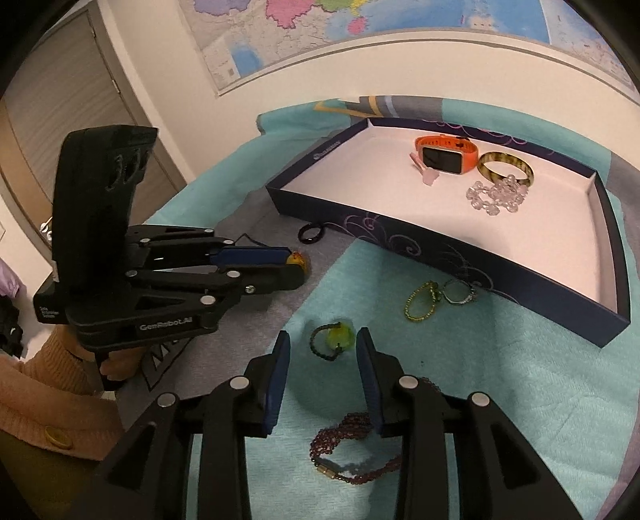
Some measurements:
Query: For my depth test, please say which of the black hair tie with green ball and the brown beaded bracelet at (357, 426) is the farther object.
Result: The black hair tie with green ball.
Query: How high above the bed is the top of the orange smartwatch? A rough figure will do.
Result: 1 in.
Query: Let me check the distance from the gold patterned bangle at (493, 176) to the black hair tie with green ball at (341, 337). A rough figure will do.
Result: 8 in.
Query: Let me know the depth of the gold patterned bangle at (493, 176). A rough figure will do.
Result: 7 in.
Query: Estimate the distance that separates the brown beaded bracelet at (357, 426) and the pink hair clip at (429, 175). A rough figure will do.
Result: 8 in.
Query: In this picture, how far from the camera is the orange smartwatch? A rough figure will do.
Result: 7 in.
